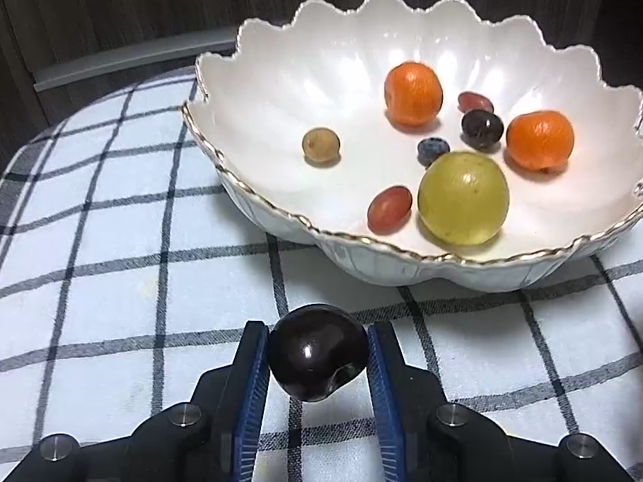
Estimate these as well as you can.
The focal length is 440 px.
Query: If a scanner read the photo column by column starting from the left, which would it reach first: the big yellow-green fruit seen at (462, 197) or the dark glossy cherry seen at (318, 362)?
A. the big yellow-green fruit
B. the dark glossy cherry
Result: B
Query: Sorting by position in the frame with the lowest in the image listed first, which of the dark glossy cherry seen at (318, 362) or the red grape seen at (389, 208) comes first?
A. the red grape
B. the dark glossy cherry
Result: B
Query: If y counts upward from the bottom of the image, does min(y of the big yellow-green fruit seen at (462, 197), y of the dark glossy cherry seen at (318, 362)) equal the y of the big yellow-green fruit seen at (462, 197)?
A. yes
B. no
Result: B
